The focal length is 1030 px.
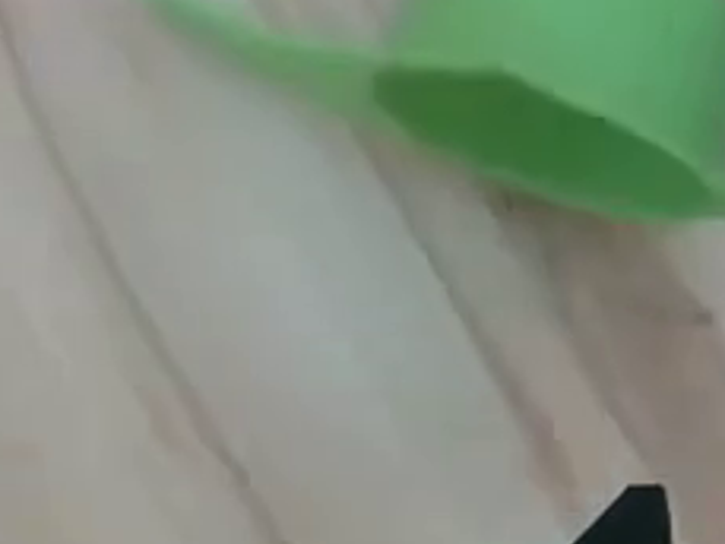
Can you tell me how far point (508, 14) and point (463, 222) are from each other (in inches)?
2.67

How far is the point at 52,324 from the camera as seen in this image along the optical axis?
0.250 metres

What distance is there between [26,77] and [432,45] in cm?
10.7

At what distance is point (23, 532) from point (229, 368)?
2.28 inches

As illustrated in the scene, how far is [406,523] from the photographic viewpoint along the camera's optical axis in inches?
9.30

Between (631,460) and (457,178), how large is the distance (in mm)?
77

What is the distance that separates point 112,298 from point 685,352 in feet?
0.427

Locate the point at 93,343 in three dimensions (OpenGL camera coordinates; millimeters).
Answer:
(-58, -17, -249)

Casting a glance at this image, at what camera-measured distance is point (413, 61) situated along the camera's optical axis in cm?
18.7

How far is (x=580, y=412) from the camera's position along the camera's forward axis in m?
0.232

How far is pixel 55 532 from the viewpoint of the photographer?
0.247 meters

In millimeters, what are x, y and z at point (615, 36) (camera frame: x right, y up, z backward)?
(43, 40, -171)

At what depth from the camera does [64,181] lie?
9.92 inches

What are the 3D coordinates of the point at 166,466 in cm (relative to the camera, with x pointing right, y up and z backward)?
(-4.2, -4.4, -24.5)

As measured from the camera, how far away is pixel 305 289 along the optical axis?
24.3cm

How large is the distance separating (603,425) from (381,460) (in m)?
0.051

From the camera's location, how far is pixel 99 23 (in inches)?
9.96

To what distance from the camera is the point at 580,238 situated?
235 mm
